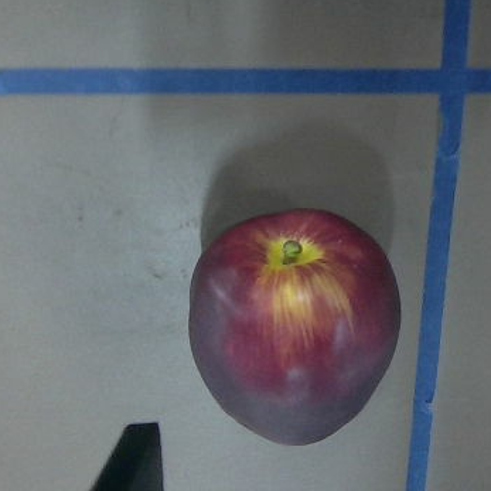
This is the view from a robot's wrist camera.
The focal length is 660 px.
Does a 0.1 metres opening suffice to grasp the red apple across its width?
yes

